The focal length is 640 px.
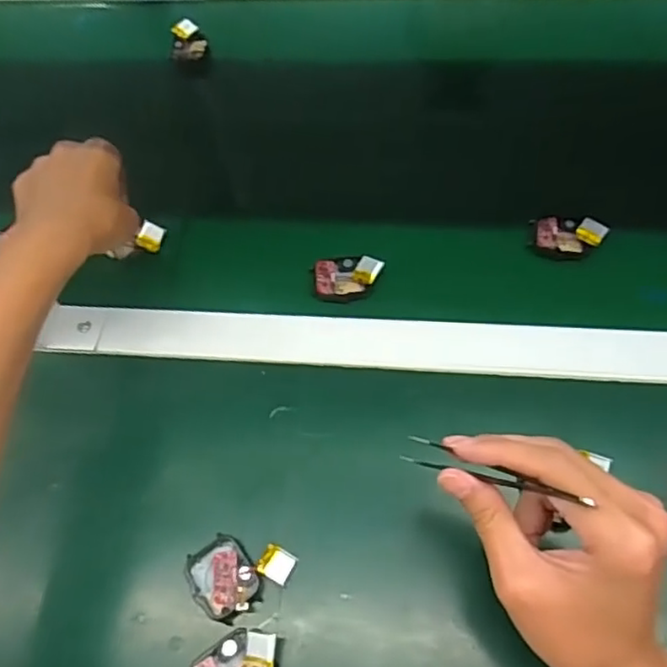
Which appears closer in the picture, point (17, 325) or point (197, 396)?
point (17, 325)

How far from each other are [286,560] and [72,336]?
242 mm

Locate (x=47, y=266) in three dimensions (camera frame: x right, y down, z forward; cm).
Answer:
(-16.6, -3.9, 37.1)

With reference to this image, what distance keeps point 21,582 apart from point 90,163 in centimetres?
28.8

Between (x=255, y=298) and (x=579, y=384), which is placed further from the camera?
(x=255, y=298)

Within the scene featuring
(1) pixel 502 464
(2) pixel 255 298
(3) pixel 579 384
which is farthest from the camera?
(2) pixel 255 298

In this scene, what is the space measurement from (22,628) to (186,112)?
678 mm

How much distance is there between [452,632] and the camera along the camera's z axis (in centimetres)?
38.3

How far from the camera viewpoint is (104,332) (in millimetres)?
499

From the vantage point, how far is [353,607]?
393 millimetres

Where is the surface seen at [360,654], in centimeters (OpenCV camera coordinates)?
(1.6, 19.1, 38.4)

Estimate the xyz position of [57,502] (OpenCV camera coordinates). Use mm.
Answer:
(-194, 119, 454)

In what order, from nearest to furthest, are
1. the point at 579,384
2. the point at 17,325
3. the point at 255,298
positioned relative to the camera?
the point at 17,325 → the point at 579,384 → the point at 255,298

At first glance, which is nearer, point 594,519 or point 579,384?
point 594,519

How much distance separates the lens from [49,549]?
446 mm

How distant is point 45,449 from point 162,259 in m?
0.175

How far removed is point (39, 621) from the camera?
43.3cm

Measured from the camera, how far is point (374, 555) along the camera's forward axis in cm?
41.9

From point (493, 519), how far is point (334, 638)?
14.0 centimetres

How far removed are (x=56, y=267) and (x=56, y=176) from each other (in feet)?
0.300

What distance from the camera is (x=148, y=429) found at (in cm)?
47.2

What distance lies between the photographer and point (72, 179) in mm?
426

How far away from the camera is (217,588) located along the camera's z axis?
0.400 m
